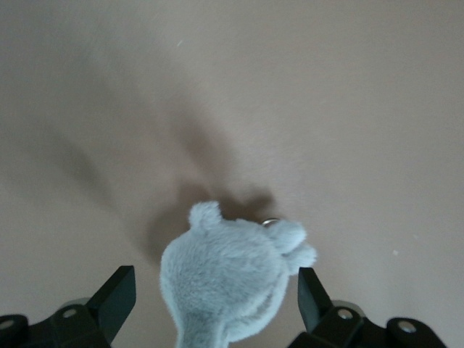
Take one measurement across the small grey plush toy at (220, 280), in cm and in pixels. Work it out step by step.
True size ≈ 7.8 cm
Endpoints: (161, 265), (282, 297)
Apparent size = √((282 - 161)² + (297 - 265)²) = 125 px
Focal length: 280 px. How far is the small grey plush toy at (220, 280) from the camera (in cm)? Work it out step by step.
Depth = focal length · true size / apparent size = 280 · 7.8 / 125 = 17.5 cm
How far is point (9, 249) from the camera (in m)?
0.203
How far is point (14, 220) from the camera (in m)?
0.198
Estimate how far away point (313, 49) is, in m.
0.201
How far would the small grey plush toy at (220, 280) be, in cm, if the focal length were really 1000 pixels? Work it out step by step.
Depth = focal length · true size / apparent size = 1000 · 7.8 / 125 = 62.4 cm
